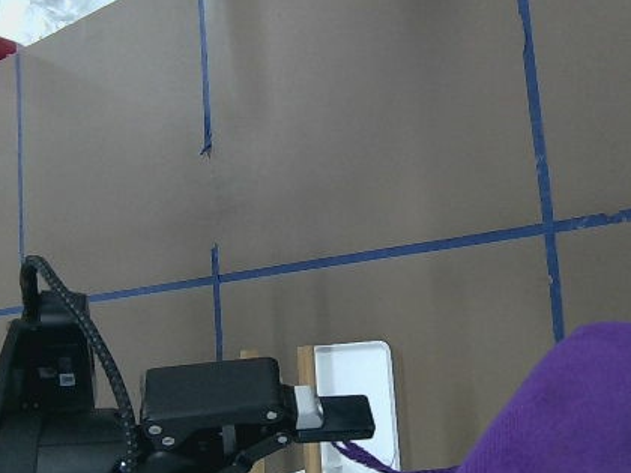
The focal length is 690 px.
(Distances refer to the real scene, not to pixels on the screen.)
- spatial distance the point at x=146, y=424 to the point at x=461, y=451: 41.5 cm
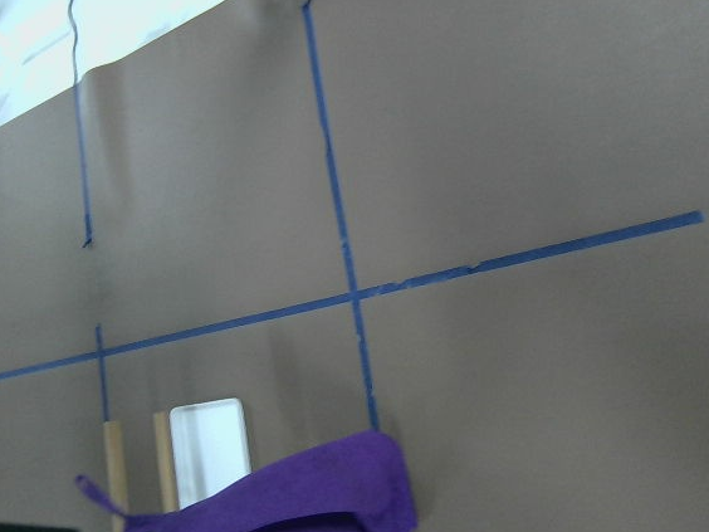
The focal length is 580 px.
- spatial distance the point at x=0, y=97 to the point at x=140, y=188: 52.4 cm
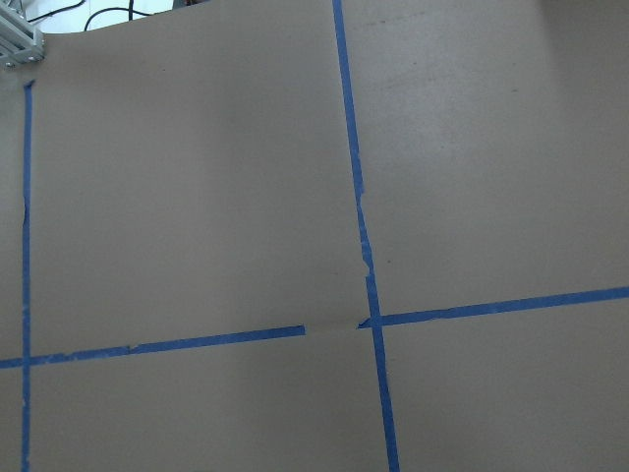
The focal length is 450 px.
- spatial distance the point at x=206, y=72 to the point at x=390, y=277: 32.1 cm
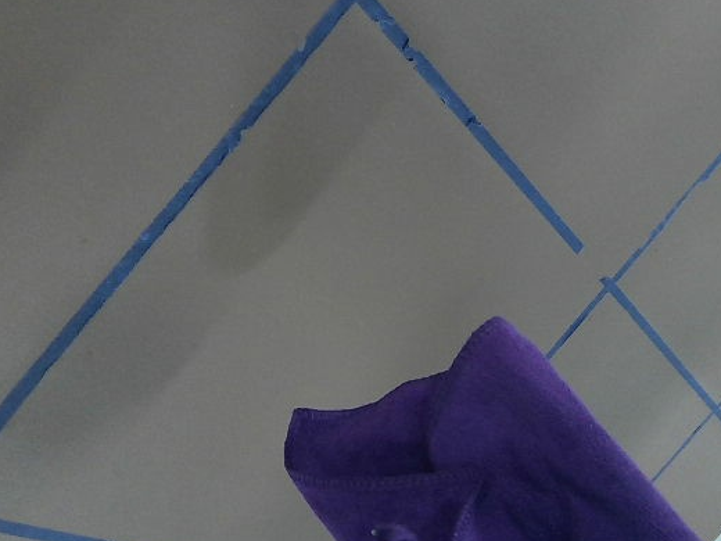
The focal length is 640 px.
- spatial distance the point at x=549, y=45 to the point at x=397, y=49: 12.5 cm
